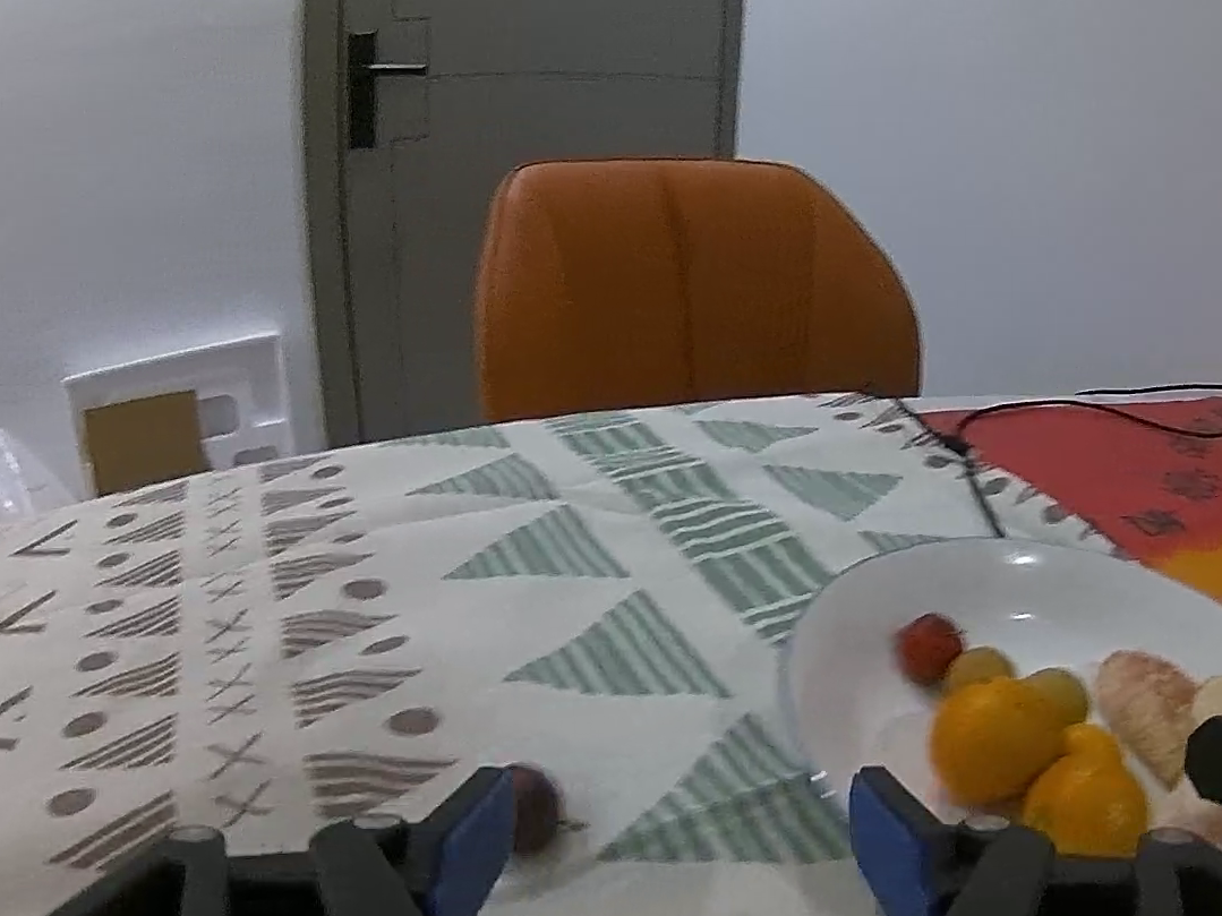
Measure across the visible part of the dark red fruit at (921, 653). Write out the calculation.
True span ≈ 2.5 cm
Edge pixels: (906, 675), (947, 618)
Span in pixels = √((947 − 906)² + (675 − 618)²) = 70 px
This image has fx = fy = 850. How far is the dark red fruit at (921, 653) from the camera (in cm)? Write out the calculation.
Depth = focal length × true span ÷ span in pixels = 850 × 2.5 ÷ 70 = 30.4 cm
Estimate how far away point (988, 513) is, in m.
0.42
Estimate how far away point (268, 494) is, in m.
0.42
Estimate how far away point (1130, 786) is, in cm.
21.0
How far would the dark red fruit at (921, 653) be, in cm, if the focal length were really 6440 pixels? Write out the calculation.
Depth = focal length × true span ÷ span in pixels = 6440 × 2.5 ÷ 70 = 230.0 cm
